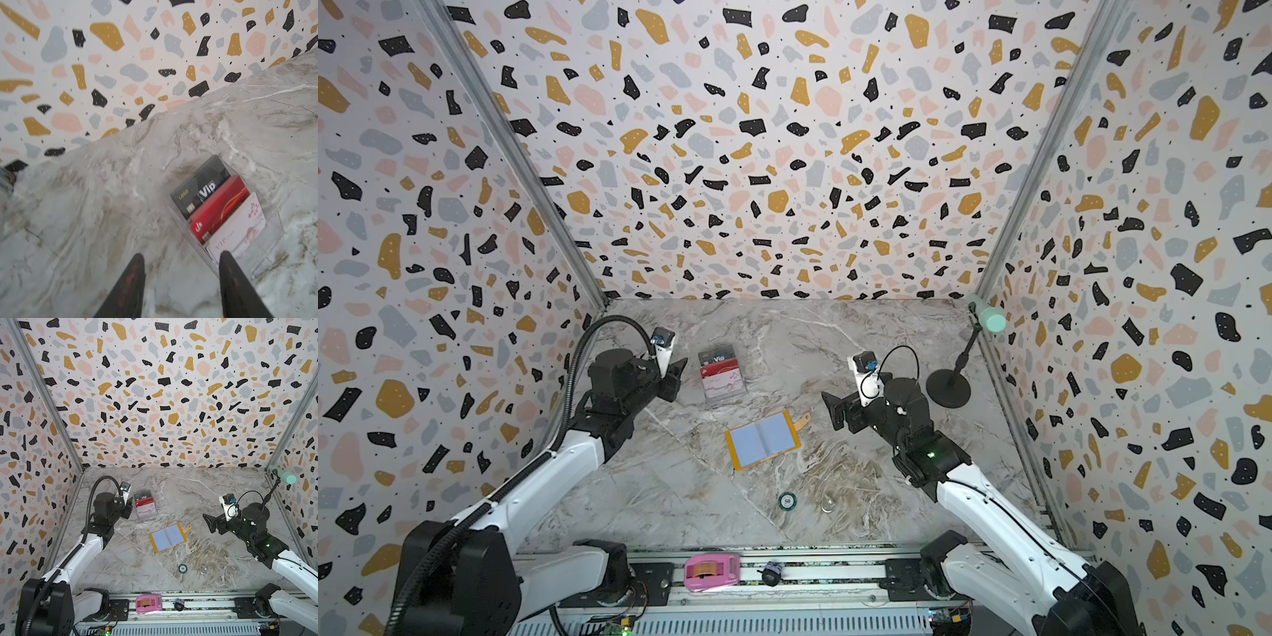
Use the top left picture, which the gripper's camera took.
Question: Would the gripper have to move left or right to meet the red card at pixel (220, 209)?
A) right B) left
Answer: A)

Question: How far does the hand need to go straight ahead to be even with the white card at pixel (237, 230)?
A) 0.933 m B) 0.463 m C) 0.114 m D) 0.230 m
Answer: C)

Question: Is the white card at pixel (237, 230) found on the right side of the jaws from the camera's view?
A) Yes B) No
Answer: A)

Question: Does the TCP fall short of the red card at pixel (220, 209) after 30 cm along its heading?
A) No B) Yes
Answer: A)

